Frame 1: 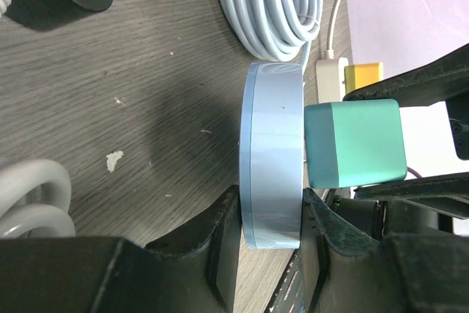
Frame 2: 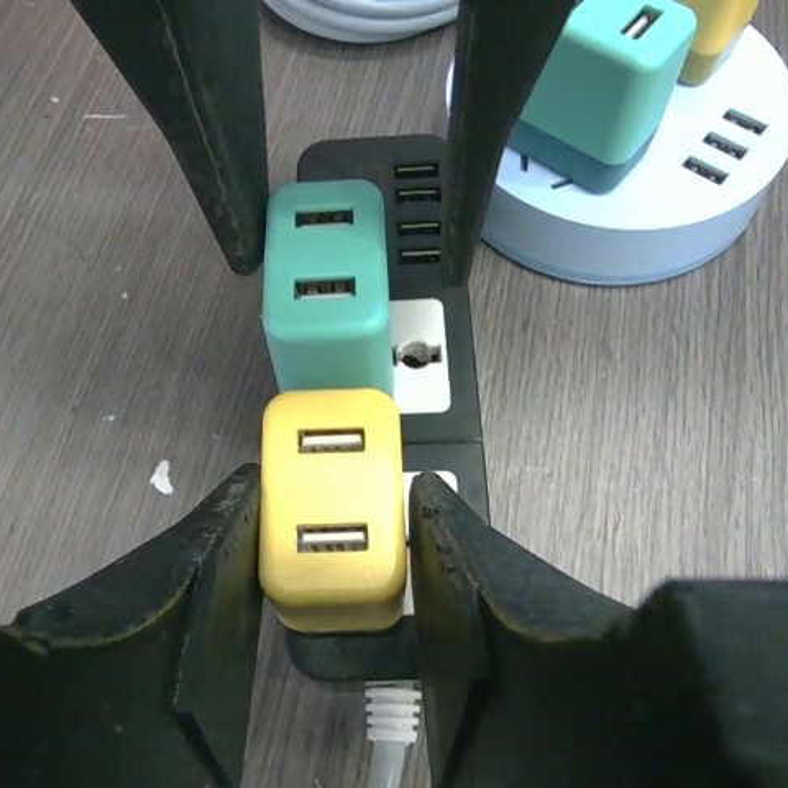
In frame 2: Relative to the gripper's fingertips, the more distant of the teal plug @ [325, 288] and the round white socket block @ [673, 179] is the round white socket block.
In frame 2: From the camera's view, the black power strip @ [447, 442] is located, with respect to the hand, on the right.
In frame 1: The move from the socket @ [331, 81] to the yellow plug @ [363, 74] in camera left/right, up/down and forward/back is 4 cm to the right, 1 cm up and 0 cm forward.
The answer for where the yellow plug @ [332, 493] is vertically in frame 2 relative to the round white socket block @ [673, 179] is down.
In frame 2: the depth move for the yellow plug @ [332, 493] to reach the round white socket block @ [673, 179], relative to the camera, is farther
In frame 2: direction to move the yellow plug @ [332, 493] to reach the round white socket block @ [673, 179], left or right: right
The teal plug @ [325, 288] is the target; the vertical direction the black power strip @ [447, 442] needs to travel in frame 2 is up.
